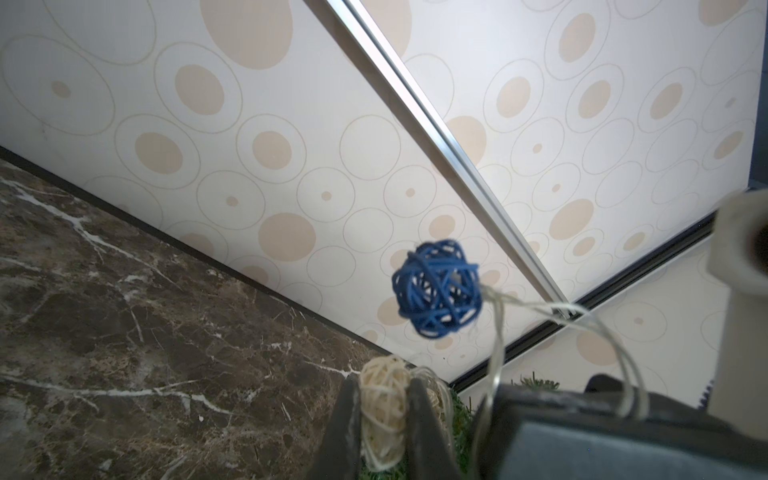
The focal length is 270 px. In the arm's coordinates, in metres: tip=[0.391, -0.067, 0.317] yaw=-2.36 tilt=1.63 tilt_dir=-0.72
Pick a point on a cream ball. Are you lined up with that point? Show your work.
Cream ball: pixel (380, 419)
Where the gripper would land if lowered vertically: (381, 391)
Gap right in the image ≈ -0.003 m
Gap up in the image ≈ -0.011 m
Image right, in the arm's axes = (cos(yaw), sin(yaw)) = (cos(-2.36), sin(-2.36)) = (-0.710, -0.704)
Image up, in the arm's axes = (-sin(yaw), cos(yaw)) = (0.704, -0.710)
Move = gap right × image right + gap up × image up = -0.003 × (-0.710, -0.704) + (-0.011) × (0.704, -0.710) = (-0.006, 0.010) m
Target = tip + move = (0.391, -0.067) + (-0.006, 0.010) = (0.385, -0.057) m
Length of the move = √((-0.006)² + 0.010²) = 0.012 m
Lined up (within 0.02 m)? 0.012 < 0.02, so yes
